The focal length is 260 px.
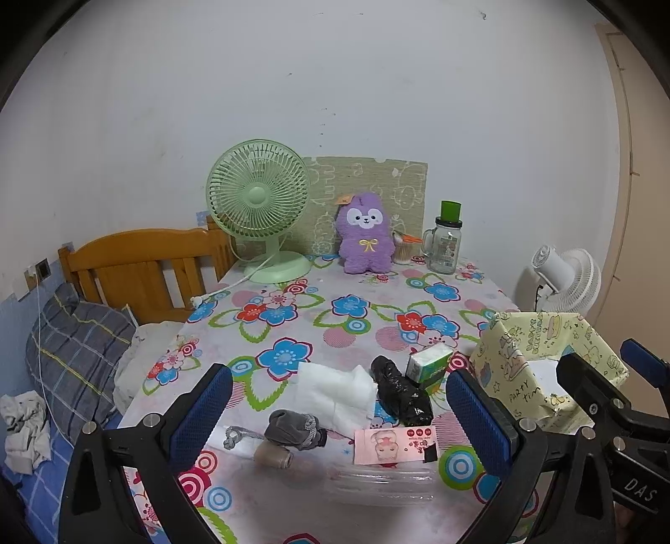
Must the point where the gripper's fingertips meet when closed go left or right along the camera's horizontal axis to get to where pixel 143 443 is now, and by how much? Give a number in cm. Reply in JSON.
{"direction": "left", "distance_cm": 5.6}

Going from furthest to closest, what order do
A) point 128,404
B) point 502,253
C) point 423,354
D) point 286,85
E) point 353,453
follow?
point 502,253
point 286,85
point 128,404
point 423,354
point 353,453

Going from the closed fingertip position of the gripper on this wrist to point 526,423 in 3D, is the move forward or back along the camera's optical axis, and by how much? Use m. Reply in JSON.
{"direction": "back", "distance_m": 0.070}

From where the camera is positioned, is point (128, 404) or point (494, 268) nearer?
point (128, 404)

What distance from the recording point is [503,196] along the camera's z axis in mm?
678

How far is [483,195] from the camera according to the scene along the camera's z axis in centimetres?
68.0

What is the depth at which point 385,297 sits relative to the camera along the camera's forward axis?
53.3 centimetres

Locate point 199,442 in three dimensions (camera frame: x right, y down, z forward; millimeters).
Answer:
(-49, 54, 71)

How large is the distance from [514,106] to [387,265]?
71.6 cm

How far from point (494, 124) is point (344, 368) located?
820mm

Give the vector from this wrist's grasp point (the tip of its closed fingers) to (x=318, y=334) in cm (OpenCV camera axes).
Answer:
(-3.2, 3.5, 29.4)

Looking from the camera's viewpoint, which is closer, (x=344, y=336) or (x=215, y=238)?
(x=344, y=336)

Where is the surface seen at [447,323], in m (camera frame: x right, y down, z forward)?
(0.202, 0.057, 0.448)

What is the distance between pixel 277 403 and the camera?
297 mm

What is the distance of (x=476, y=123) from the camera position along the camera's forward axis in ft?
1.874

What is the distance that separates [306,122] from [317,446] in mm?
712

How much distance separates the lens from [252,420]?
0.891 ft

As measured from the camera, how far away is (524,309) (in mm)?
879

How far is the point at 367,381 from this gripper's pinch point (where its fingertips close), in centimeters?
13.2

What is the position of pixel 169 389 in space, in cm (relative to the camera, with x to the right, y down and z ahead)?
(-24.3, 14.0, 29.5)

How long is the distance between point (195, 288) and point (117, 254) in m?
0.364

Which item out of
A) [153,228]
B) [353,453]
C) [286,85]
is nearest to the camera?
[353,453]

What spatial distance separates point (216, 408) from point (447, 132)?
2.642ft

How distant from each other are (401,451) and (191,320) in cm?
43.1

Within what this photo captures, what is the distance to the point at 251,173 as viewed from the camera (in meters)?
0.440

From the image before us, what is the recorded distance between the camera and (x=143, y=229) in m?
0.676

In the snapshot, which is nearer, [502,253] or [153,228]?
[153,228]
